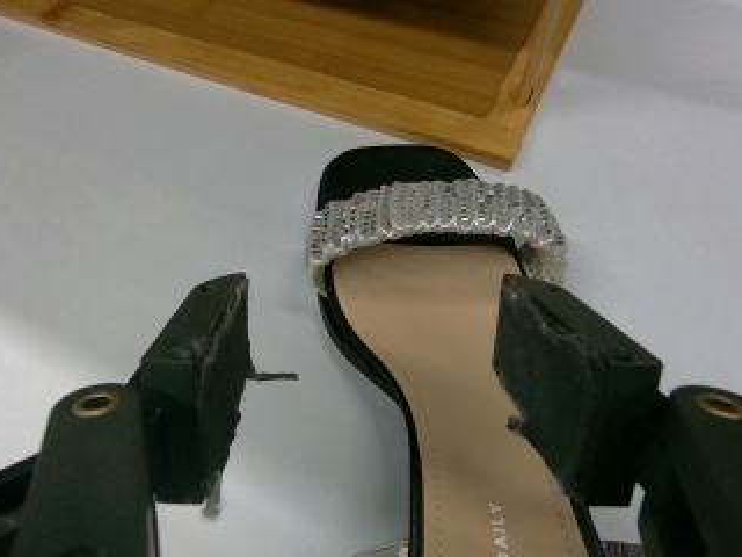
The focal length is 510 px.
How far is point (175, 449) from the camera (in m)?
0.073
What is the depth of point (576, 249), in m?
0.225
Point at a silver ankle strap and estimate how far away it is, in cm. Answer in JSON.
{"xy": [395, 212], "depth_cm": 18.8}
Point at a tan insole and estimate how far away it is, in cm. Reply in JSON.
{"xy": [416, 291], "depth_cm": 20.5}
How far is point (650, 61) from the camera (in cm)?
27.6
